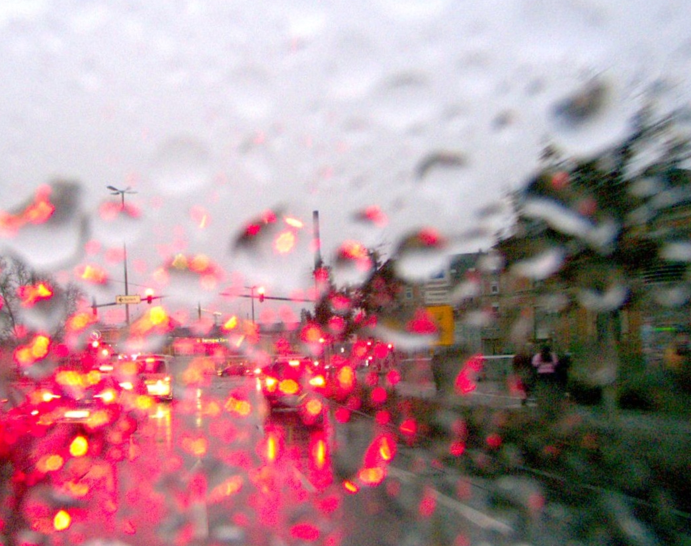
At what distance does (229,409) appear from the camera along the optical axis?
1898 cm

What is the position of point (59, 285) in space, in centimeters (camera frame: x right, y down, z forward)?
(-1706, 50, 3593)

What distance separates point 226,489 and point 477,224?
9.17 metres

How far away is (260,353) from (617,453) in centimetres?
1191

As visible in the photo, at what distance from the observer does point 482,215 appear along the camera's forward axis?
15.2 m

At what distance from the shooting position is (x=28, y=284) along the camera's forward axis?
115ft

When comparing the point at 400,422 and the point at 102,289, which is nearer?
the point at 400,422

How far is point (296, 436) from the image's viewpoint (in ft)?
62.5

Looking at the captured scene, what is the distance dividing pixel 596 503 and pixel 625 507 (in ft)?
1.62

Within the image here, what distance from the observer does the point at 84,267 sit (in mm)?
36667

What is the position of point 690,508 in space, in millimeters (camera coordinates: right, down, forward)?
(3153, 2243, 6723)

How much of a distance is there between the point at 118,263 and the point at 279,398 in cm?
2205

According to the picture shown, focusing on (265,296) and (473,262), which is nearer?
(473,262)

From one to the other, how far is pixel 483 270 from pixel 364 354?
308cm

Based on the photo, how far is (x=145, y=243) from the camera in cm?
3785

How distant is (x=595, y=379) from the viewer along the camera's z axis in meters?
19.4

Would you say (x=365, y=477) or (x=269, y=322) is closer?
(x=365, y=477)

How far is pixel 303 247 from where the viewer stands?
15132 millimetres

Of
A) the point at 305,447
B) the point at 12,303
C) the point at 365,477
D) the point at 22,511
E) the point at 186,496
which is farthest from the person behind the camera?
the point at 12,303

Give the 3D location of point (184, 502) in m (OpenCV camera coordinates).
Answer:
(-1.81, 2.53, 6.80)

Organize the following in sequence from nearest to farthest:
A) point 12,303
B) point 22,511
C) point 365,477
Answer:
point 22,511
point 365,477
point 12,303

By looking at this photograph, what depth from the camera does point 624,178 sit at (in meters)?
8.10

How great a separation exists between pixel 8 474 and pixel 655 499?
6879mm
